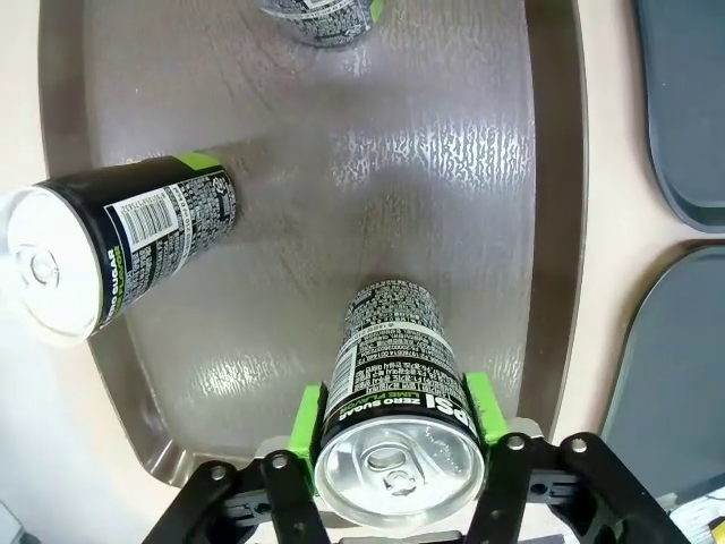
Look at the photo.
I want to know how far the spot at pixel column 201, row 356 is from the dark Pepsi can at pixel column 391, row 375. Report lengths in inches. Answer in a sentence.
Measured point to point, the spot at pixel column 201, row 356 and the dark Pepsi can at pixel column 391, row 375 are 6.6 in apart.

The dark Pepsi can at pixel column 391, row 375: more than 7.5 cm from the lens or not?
yes

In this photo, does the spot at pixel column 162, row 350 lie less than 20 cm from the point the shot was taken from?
no

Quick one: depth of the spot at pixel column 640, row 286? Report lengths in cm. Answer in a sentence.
The spot at pixel column 640, row 286 is at a depth of 21.1 cm.

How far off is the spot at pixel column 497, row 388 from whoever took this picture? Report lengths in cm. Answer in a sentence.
The distance from the camera to the spot at pixel column 497, row 388 is 23.7 cm.

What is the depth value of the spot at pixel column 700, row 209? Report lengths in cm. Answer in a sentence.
The distance from the camera to the spot at pixel column 700, row 209 is 18.8 cm.

